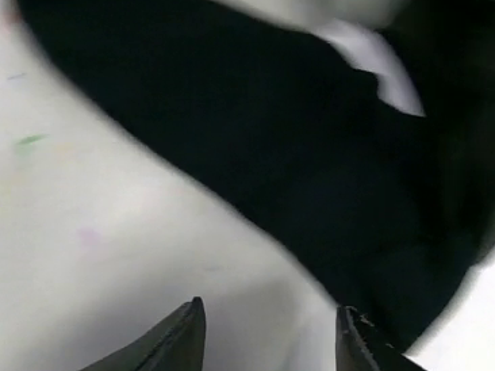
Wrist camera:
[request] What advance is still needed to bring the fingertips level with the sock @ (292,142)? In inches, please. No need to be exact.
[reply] The sock @ (292,142): 3 inches.
